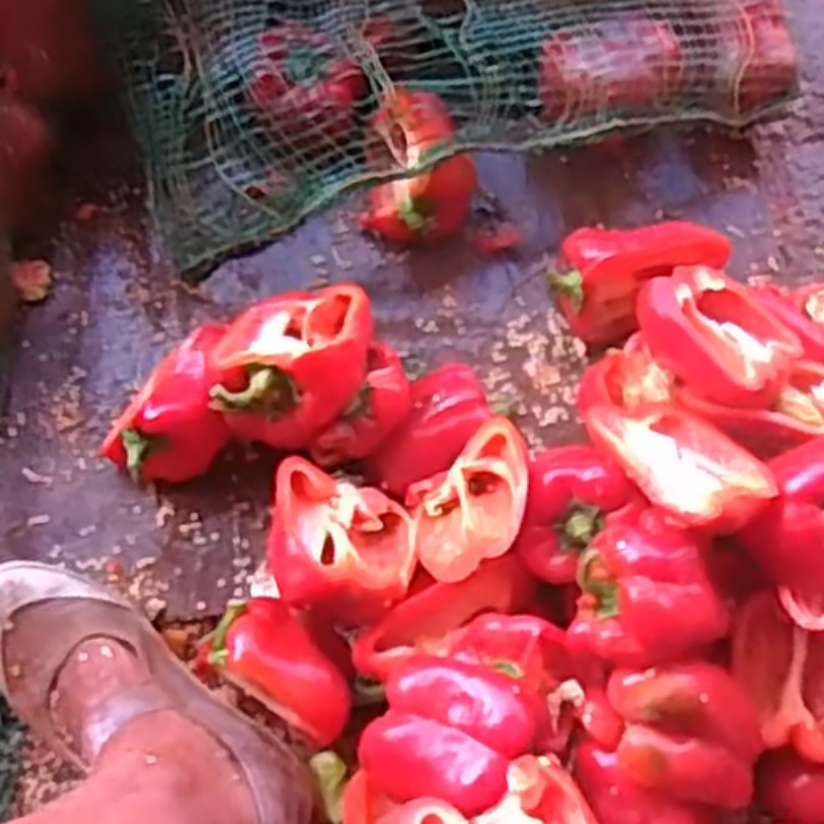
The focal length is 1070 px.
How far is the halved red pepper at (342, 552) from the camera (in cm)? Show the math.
Edges: (346, 480), (346, 627)
Physical size ≈ 8.7 cm
Apparent size = 627 − 480 = 147 px
Depth = focal length × physical size ÷ apparent size = 1070 × 8.7 ÷ 147 = 63.3 cm
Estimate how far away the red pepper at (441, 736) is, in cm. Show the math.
Edges: (389, 677), (533, 749)
Physical size ≈ 8.6 cm
Apparent size = √((533 − 389)² + (749 − 677)²) = 161 px
Depth = focal length × physical size ÷ apparent size = 1070 × 8.6 ÷ 161 = 57.2 cm
